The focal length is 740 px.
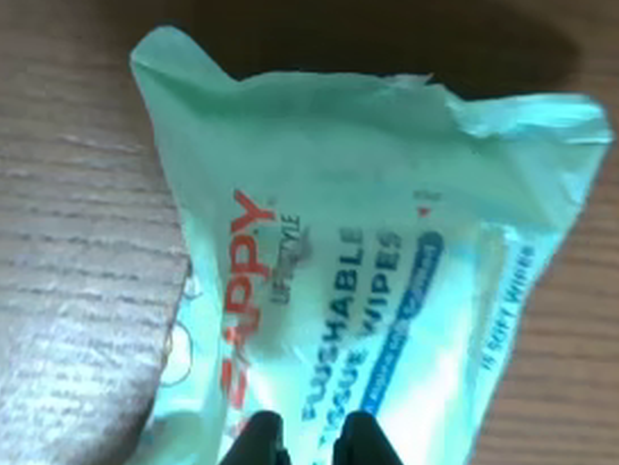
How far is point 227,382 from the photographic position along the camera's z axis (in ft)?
0.425

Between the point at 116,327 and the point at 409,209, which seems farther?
the point at 116,327

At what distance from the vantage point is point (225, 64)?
13.3cm

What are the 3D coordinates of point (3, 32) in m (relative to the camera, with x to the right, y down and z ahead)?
(-0.053, -0.035, 0.126)

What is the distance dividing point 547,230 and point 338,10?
54mm

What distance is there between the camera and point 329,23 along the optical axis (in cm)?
13.3

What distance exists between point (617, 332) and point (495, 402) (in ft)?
0.100

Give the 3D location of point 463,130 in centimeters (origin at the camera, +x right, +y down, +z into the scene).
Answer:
(2.7, -1.8, 12.9)

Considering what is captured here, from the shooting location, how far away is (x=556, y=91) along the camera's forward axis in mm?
142

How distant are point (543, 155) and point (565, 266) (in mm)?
33

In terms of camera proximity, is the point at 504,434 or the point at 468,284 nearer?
the point at 468,284

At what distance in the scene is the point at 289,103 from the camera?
0.126 m

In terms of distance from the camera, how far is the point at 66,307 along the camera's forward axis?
0.143 meters

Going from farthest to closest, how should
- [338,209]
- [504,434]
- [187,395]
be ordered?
[504,434]
[187,395]
[338,209]

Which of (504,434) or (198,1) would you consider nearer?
(198,1)

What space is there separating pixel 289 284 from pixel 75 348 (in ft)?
0.165

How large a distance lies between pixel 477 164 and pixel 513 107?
14 millimetres

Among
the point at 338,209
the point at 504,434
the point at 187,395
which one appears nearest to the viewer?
the point at 338,209

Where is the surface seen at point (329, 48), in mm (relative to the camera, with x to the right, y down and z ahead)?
(4, -34, 134)

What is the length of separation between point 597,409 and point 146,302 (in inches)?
3.98

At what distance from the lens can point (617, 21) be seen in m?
0.140

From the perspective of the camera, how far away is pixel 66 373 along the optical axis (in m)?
0.147

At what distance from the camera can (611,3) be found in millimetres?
139
